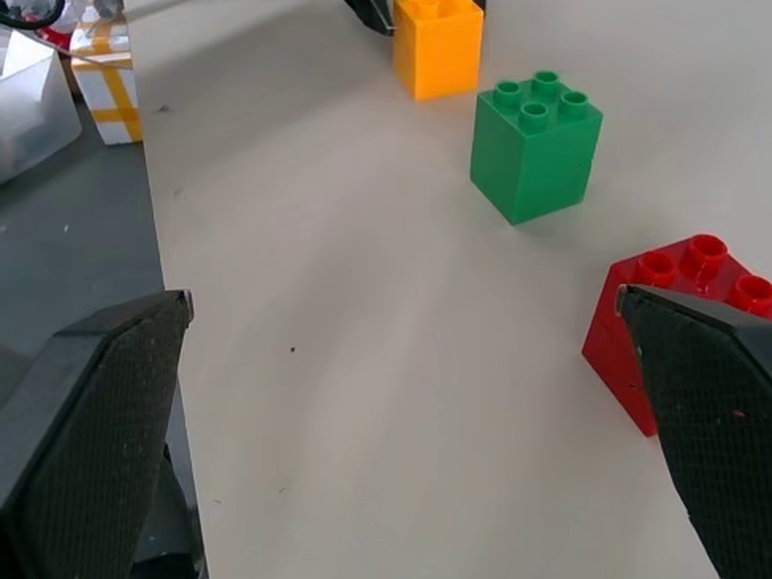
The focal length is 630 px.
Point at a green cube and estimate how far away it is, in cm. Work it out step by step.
Location: (538, 126)
Endpoints: (475, 142), (593, 153)
Apparent span = sqrt((593 - 475)^2 + (153 - 142)^2) = 119 px
Real span: about 4.1 cm
Distance from the camera = focal length * real span / apparent span = 630 * 4.1 / 119 = 21.7 cm
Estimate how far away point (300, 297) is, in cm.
20.2
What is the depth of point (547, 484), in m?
0.154
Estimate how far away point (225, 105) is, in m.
0.286
